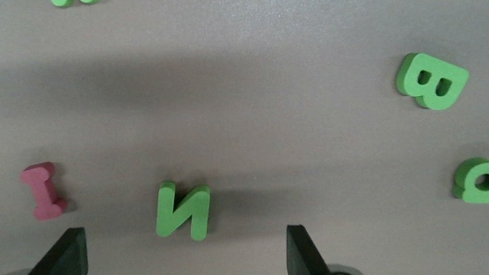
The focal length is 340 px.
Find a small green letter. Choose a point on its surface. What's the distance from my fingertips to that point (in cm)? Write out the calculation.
Where the fingertips would meet: at (186, 232), depth ≈ 16.4 cm
Small green letter: at (194, 205), depth ≈ 19.4 cm
Ahead = object depth - fingertip depth = 19.4 - 16.4 = 3.0 cm
Right of the fingertips ≈ 0.3 cm
Down from the fingertips ≈ -0.4 cm
Straight-line distance = √(ahead² + right² + down²) = √(3.0² + 0.3² + (-0.4)²) = 3.0 cm
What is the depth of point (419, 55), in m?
0.173
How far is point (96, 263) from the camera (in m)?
0.213
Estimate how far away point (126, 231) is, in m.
0.207
